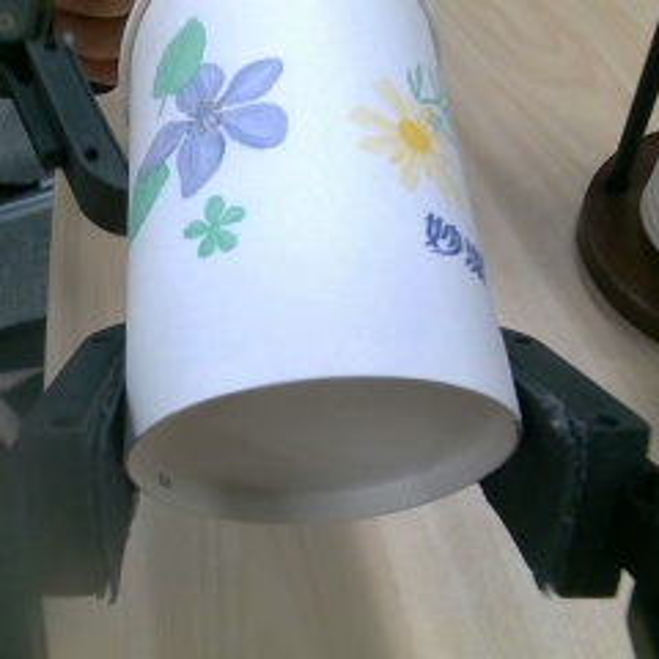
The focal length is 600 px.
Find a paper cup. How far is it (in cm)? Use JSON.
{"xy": [322, 391], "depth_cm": 6.1}
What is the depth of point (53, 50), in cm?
12.7
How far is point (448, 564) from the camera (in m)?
0.166
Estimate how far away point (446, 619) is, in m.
0.159
